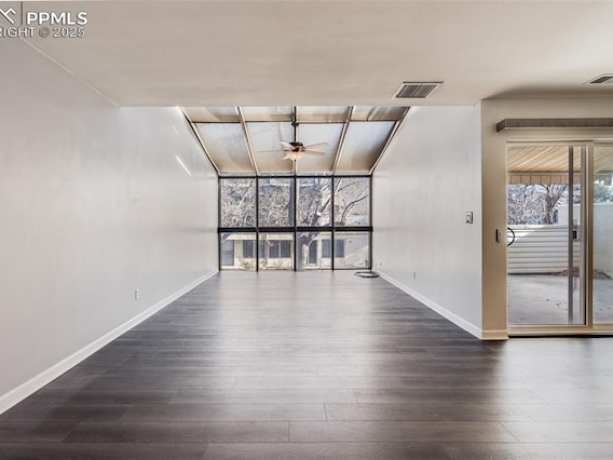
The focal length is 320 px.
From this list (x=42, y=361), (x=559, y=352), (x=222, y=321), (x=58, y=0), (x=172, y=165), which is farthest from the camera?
(x=172, y=165)

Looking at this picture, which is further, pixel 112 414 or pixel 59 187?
pixel 59 187

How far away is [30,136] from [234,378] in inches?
93.6

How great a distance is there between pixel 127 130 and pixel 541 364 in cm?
491

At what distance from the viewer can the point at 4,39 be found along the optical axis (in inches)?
83.4

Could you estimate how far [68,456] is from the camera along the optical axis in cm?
171

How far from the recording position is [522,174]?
3.70m

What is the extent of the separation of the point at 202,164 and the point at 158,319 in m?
4.26

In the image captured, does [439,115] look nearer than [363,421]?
No

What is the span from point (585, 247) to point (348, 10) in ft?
11.7

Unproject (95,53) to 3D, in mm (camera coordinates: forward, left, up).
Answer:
(2454, 1629, 1361)

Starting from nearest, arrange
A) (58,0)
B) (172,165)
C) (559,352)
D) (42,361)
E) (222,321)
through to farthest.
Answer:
(58,0) < (42,361) < (559,352) < (222,321) < (172,165)

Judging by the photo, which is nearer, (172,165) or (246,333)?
(246,333)

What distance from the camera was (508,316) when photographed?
393cm

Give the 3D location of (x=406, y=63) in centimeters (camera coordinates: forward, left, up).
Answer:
(270, -82, 138)

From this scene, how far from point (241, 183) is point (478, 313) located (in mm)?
7012

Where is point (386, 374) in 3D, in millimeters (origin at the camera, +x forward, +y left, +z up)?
(2678, -656, -1181)

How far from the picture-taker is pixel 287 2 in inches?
76.1

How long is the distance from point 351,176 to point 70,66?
23.9 ft

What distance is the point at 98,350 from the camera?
3078 millimetres

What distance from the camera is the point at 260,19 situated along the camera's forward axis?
2.09 m

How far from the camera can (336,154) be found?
809 cm

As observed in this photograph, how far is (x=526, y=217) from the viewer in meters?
3.83
